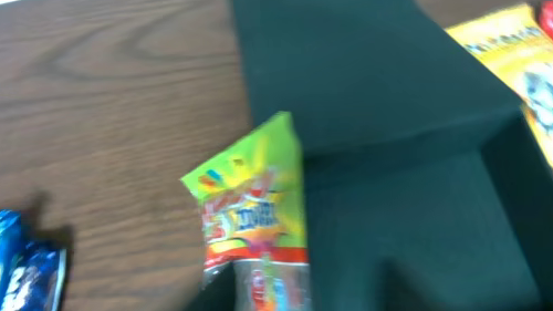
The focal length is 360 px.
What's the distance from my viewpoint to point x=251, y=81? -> 13 inches
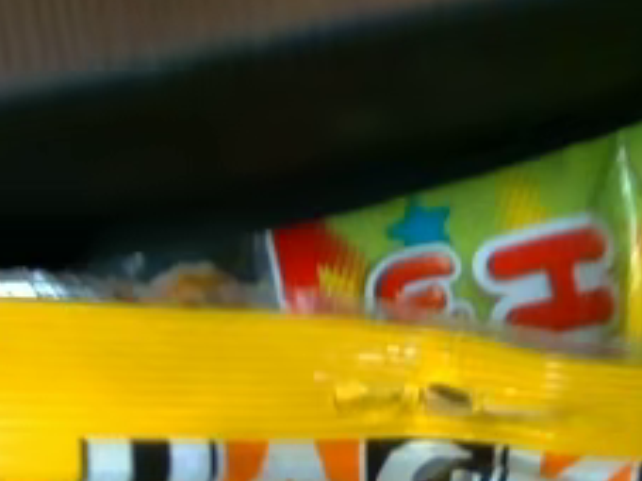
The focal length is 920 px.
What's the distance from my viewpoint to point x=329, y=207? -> 7 inches
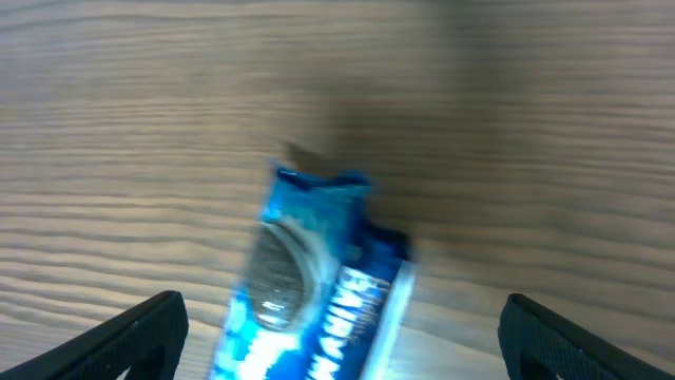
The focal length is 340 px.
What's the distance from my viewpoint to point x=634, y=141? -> 7 inches
